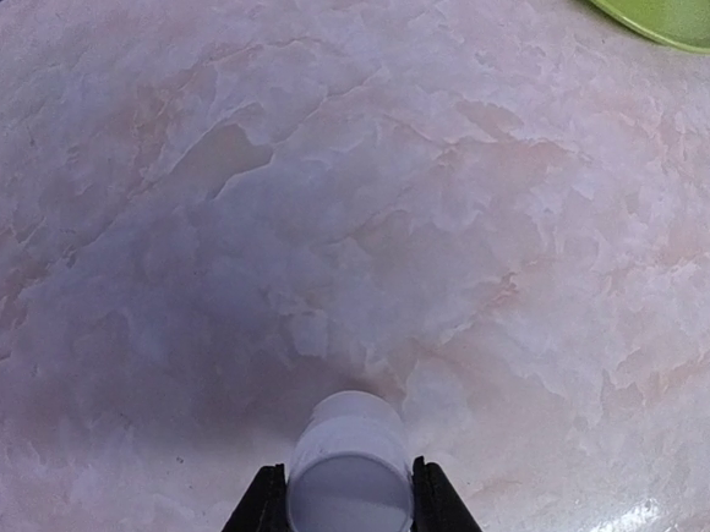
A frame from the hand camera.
- the spot at pixel x=6, y=251 z distance from camera (m): 0.161
- 3D dist the spot at pixel x=28, y=278 to the spot at pixel x=140, y=450 (m): 0.095
- the spot at pixel x=196, y=354 z-depth (m): 0.152
- the spot at pixel x=140, y=450 distance to camera (m): 0.145
- dist the spot at pixel x=372, y=234 to the spot at pixel x=196, y=354 (m): 0.080
- depth reading for the spot at pixel x=28, y=278 (m): 0.159
- the spot at pixel x=1, y=131 distance from viewpoint (m): 0.174
- spatial distance the spot at pixel x=6, y=251 to the spot at pixel x=1, y=131 (m): 0.074
